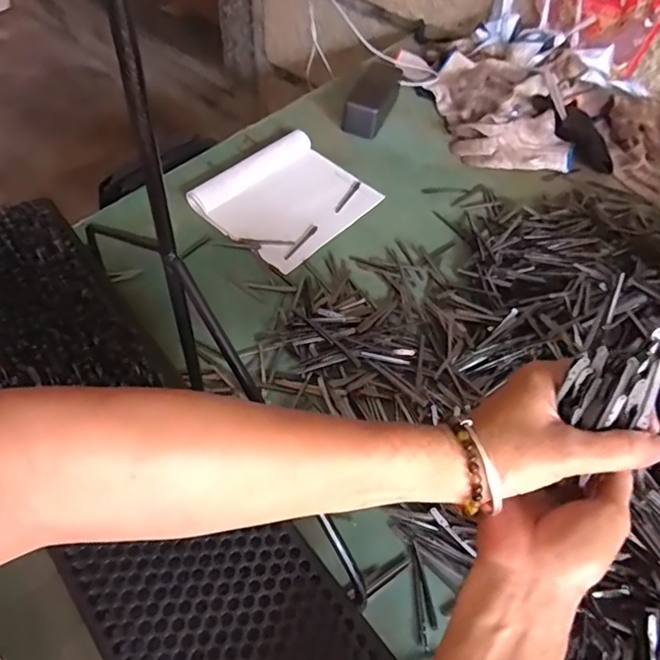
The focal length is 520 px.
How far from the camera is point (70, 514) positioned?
0.227 metres

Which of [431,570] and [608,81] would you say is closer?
[431,570]

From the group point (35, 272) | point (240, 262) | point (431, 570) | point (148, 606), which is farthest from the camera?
point (240, 262)

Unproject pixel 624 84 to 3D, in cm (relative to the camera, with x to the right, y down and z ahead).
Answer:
(46.6, -38.9, 83.2)

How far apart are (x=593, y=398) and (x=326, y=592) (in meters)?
0.219

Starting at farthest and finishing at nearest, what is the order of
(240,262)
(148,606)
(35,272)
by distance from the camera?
(240,262) → (35,272) → (148,606)

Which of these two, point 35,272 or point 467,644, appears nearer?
point 467,644

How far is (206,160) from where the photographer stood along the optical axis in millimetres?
722

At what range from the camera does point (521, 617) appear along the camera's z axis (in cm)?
27.2

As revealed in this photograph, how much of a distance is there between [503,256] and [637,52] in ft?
1.533

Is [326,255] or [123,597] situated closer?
[123,597]

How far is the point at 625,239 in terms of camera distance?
24.98 inches

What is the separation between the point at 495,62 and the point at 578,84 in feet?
0.431

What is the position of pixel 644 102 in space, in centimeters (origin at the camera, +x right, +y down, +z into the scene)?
(47.8, -34.5, 79.8)

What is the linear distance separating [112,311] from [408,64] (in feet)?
2.173

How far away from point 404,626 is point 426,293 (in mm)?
350

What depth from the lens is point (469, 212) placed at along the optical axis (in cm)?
70.0

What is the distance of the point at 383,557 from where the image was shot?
1.416 feet

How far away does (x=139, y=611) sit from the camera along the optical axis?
33.8 cm

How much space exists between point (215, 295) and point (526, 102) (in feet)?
1.917

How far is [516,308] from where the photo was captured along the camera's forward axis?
55.0 centimetres

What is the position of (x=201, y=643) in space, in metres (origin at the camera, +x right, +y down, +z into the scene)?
(-0.084, 0.204, 0.333)

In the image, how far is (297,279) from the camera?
23.87 inches
